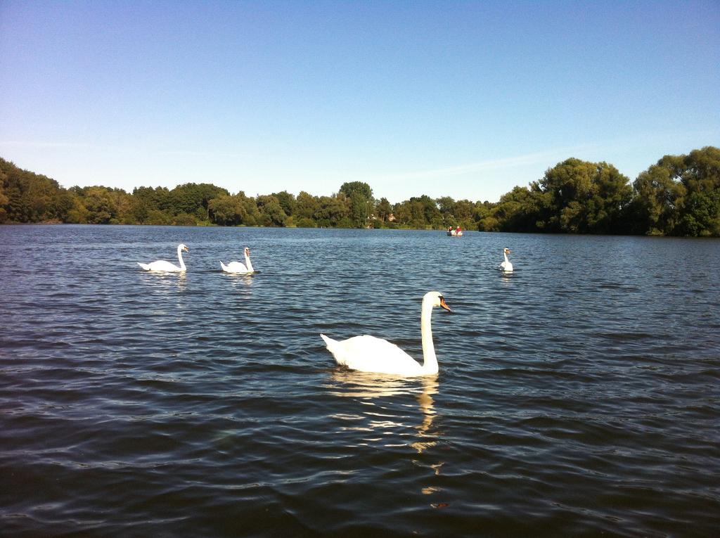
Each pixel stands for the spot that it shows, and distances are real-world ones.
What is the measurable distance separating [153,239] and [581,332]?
52.6m

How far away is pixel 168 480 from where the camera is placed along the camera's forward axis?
486 cm

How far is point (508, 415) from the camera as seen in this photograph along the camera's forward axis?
6.76 meters

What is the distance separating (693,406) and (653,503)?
320 centimetres

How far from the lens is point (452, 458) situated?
5.48 metres

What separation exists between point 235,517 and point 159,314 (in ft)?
32.4

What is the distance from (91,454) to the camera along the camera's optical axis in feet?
17.6

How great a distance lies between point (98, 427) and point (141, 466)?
124cm

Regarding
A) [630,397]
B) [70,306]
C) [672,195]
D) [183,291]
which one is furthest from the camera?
[672,195]

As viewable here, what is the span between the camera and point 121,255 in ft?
108

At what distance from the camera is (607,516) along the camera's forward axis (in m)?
4.50

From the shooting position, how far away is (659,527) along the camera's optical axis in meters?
4.35

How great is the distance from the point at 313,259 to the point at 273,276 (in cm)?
1115

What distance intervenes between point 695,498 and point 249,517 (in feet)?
13.2

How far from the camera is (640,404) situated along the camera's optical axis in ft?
23.9

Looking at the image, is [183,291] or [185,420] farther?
[183,291]

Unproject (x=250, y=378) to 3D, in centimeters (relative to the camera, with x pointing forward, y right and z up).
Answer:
(805, -168, -167)

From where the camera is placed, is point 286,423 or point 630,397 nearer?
point 286,423

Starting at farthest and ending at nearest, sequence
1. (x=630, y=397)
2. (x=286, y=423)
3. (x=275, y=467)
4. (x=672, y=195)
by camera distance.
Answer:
(x=672, y=195)
(x=630, y=397)
(x=286, y=423)
(x=275, y=467)

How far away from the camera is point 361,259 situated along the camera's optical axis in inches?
1448

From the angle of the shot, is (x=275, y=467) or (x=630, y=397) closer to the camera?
(x=275, y=467)

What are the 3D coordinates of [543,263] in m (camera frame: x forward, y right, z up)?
(33.72, 11.83, 0.36)

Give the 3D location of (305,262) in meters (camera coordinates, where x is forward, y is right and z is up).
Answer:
(32.34, -3.36, 0.39)
